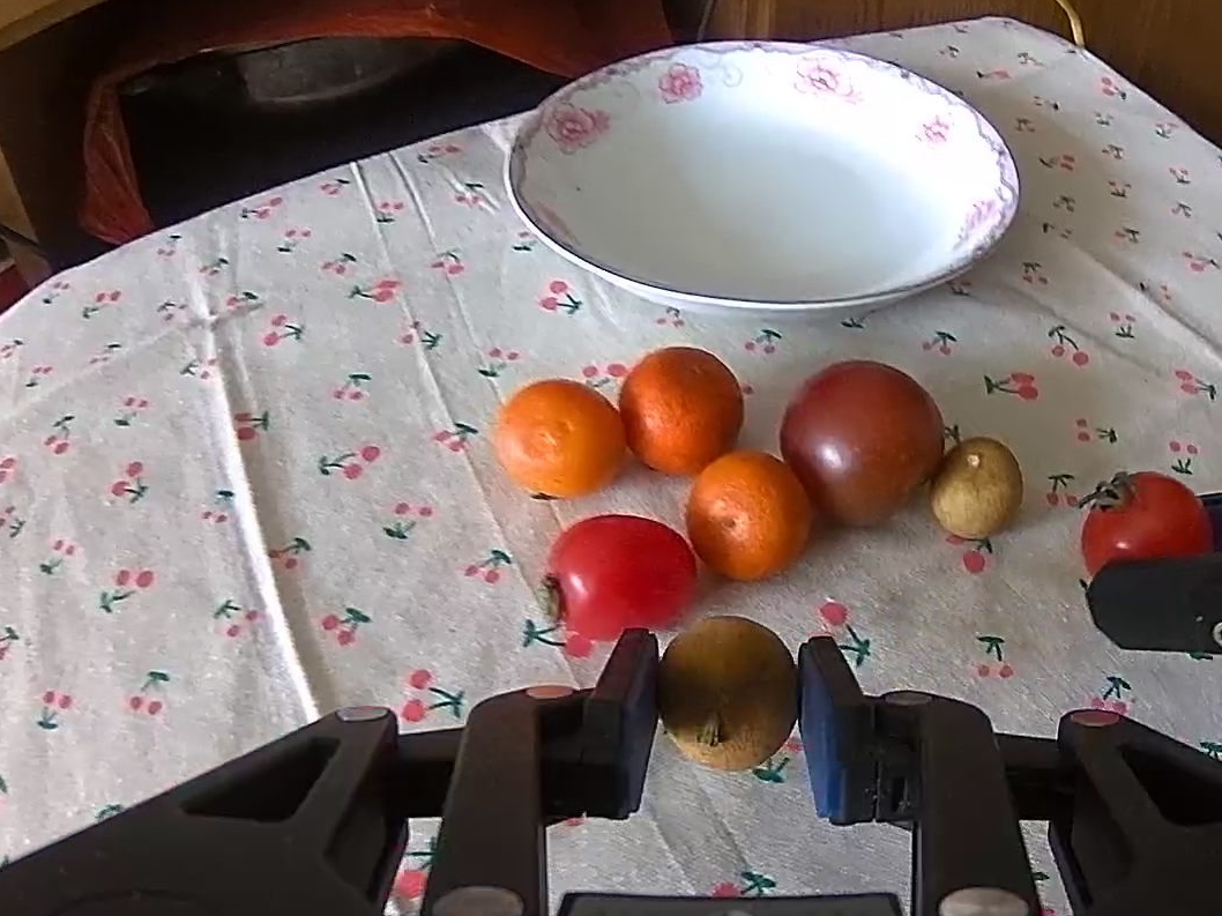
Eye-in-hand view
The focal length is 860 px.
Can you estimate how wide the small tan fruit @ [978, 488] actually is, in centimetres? 2.4 cm
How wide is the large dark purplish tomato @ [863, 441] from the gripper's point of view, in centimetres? 4.0 cm
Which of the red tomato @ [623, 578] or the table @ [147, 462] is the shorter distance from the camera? the red tomato
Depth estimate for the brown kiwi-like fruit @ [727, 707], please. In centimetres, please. 14.1 cm
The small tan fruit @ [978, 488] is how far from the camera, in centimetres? 21.4 cm
